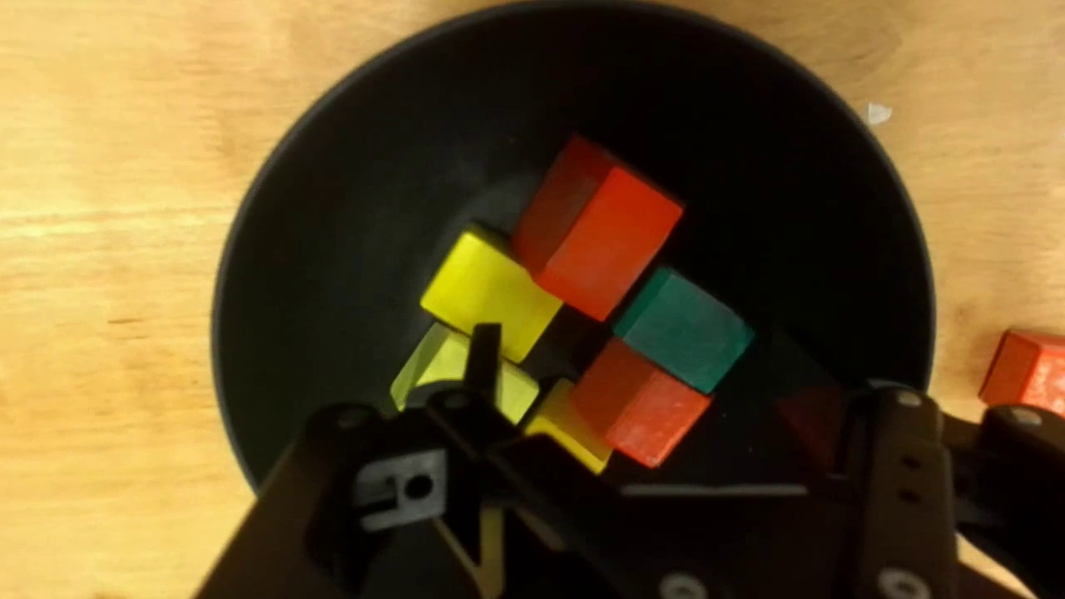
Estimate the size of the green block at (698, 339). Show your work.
True size ≈ 3.5 cm
Opposite edges: (637, 298), (733, 363)
Apparent size = √((733 − 637)² + (363 − 298)²) = 116 px
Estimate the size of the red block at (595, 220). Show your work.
True size ≈ 3.9 cm
Opposite edges: (546, 289), (631, 172)
Apparent size = √((631 − 546)² + (289 − 172)²) = 145 px
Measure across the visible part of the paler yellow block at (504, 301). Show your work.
True size ≈ 3.7 cm
Opposite edges: (443, 261), (544, 328)
Apparent size = √((544 − 443)² + (328 − 261)²) = 121 px
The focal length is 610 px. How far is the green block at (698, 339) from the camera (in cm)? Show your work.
Depth = focal length × true size / apparent size = 610 × 3.5 / 116 = 18.4 cm
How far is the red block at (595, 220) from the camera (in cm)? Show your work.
Depth = focal length × true size / apparent size = 610 × 3.9 / 145 = 16.4 cm
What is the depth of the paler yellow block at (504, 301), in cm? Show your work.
Depth = focal length × true size / apparent size = 610 × 3.7 / 121 = 18.7 cm
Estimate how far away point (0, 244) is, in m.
0.20
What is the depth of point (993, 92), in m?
0.19
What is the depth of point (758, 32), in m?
0.18
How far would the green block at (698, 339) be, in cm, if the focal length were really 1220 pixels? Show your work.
Depth = focal length × true size / apparent size = 1220 × 3.5 / 116 = 36.8 cm
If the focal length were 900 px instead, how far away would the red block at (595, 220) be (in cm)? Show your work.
Depth = focal length × true size / apparent size = 900 × 3.9 / 145 = 24.2 cm
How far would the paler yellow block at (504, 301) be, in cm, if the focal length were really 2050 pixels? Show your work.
Depth = focal length × true size / apparent size = 2050 × 3.7 / 121 = 62.7 cm
